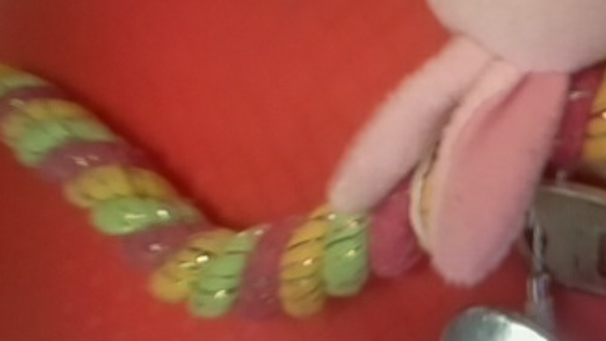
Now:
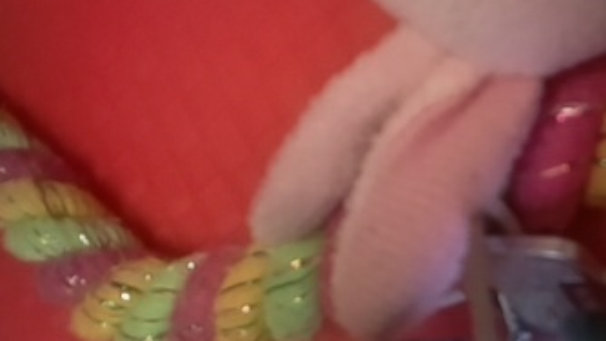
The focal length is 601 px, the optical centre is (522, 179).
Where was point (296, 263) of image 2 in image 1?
[353, 222]
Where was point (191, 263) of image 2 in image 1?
[259, 231]
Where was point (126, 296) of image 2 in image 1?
[202, 258]
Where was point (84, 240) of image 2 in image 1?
[165, 215]
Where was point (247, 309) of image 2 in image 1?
[309, 262]
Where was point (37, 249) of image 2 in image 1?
[123, 223]
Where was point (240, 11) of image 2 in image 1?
[303, 29]
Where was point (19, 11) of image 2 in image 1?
[102, 28]
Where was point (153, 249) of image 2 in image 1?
[220, 224]
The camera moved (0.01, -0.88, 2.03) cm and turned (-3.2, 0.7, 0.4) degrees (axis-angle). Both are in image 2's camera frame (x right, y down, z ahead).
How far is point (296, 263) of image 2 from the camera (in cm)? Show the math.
Same point in image 1: (353, 222)
Lens distortion: small
With the camera's turn undone = (353, 222) rotated by (3.2, -0.7, -0.4) degrees = (346, 190)
Parallax in y = 190 - 263 = -73 px
Pixels from centre = 190 - 179 = 11 px
Depth = (focal length * move down - pixels from centre * move ahead) / parallax = (601 * (-0.88) - 11 * 2.03) / (-73) = (-528.88 - 22.33) / (-73) = -551.21 / (-73) = 7.6 cm
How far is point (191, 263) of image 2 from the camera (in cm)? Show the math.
Same point in image 1: (259, 231)
Lens distortion: too large to triangulate
Depth ≈ 8.6 cm
